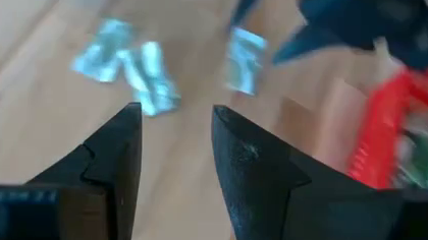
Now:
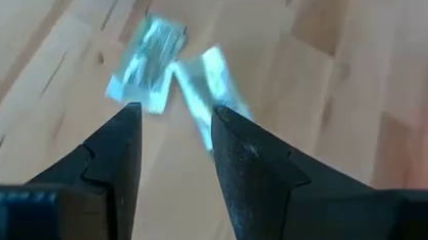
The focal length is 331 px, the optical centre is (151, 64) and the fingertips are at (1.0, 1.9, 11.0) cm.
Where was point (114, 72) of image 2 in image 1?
[80, 54]
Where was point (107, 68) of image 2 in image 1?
[75, 51]
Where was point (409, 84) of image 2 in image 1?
[309, 78]
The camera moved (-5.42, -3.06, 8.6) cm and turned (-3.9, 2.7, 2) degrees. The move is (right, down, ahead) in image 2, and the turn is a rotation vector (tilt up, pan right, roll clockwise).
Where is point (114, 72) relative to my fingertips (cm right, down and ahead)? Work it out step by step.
In image 1: (80, 54)
Lens distortion: small
Without the rotation = (80, 54) rotated by (3.9, -2.7, -2) degrees = (62, 34)
Shift in x = 62 - 114 = -52 px
Pixels from centre = 62 - 151 = -89 px
Depth = (focal length · move right - pixels from centre · move ahead) / shift = (331 · (-5.42) - (-89) · 8.6) / (-52) = (-1794.02 - (-765.4)) / (-52) = -1028.62 / (-52) = 19.8 cm
Right of the camera = (x - centre x) · depth / focal length = (114 - 151) · 19.8 / 331 = -2.2 cm
Down from the camera = (y - centre y) · depth / focal length = (72 - 64) · 19.8 / 331 = 0.5 cm
From the fingertips = (right, down, depth) - fingertips = (-2.2, 0.5, 19.8) - (1.0, 1.9, 11.0) = (-3.2, -1.4, 8.8) cm
Between the fingers? no
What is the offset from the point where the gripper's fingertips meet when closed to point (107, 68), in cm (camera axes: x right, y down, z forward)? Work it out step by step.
In image 1: (75, 51)
Lens distortion: small
Without the rotation = (75, 51) rotated by (3.9, -2.7, -2) degrees = (57, 31)
Shift in x = 57 - 107 = -50 px
Pixels from centre = 57 - 151 = -94 px
Depth = (focal length · move right - pixels from centre · move ahead) / shift = (331 · (-5.42) - (-94) · 8.6) / (-50) = (-1794.02 - (-808.4)) / (-50) = -985.62 / (-50) = 19.7 cm
Right of the camera = (x - centre x) · depth / focal length = (107 - 151) · 19.7 / 331 = -2.6 cm
Down from the camera = (y - centre y) · depth / focal length = (68 - 64) · 19.7 / 331 = 0.2 cm
From the fingertips = (right, down, depth) - fingertips = (-2.6, 0.2, 19.7) - (1.0, 1.9, 11.0) = (-3.6, -1.7, 8.7) cm
Between the fingers? no
